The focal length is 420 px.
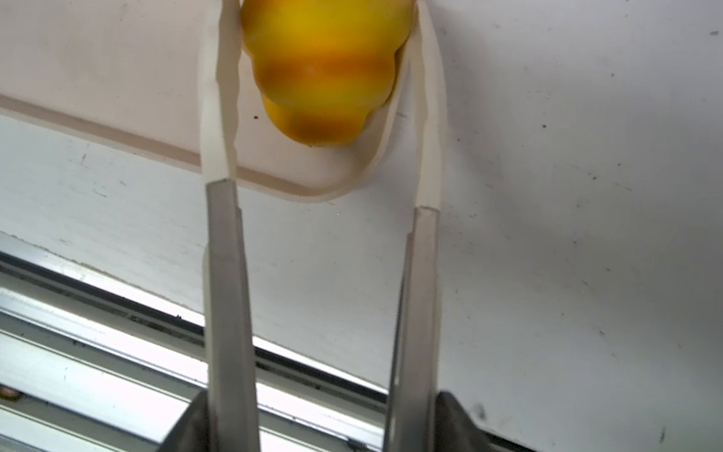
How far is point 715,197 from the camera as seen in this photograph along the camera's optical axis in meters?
0.213

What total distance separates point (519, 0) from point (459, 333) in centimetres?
14.7

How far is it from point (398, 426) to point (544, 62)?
0.172 metres

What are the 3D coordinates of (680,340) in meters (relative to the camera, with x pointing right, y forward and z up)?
(0.146, 0.217, -0.047)

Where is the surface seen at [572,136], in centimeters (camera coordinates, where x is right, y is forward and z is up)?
(9.7, 20.2, 4.0)

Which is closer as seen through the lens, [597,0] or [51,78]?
[51,78]

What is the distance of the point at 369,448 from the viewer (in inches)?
8.21

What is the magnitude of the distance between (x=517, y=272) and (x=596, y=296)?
3.8cm

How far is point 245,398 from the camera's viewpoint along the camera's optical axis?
8.6 cm

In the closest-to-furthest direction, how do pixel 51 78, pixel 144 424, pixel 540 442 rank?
pixel 51 78 → pixel 144 424 → pixel 540 442

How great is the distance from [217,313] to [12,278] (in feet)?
0.525

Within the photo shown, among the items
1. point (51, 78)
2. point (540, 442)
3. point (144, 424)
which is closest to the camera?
point (51, 78)

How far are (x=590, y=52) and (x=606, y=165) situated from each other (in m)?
0.050

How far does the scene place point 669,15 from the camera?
0.204 meters

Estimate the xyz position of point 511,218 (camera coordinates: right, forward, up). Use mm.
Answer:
(68, 202, 4)

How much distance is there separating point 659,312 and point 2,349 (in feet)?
0.993

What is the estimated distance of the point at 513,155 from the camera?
0.199 meters

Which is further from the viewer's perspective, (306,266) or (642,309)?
(642,309)

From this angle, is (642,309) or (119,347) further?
(642,309)

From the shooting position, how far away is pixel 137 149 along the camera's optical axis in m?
0.174

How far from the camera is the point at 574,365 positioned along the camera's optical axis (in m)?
0.211

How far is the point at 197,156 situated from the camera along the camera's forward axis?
0.584 feet

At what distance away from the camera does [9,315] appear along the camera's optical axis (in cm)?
18.0
